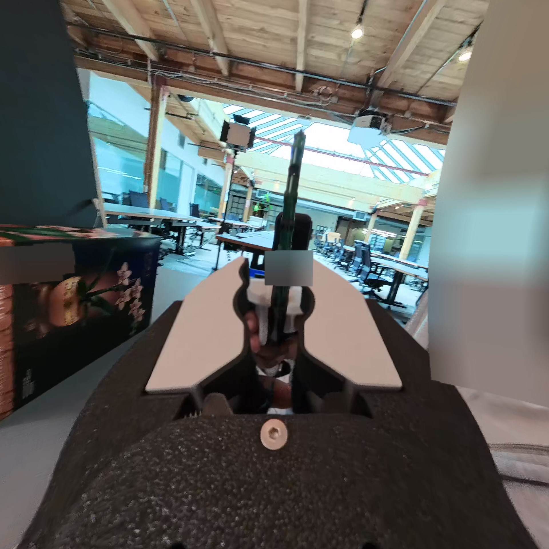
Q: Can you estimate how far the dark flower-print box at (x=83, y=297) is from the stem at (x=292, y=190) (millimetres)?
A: I get 319 mm.
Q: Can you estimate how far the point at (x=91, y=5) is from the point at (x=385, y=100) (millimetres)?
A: I get 4593 mm.
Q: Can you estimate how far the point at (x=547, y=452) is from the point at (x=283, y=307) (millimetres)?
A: I get 214 mm.
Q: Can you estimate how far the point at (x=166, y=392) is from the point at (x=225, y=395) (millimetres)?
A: I get 17 mm.
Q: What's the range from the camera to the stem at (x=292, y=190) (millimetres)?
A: The camera is 131 mm from the stem at (x=292, y=190).
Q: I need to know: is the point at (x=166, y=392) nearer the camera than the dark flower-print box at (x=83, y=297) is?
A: yes
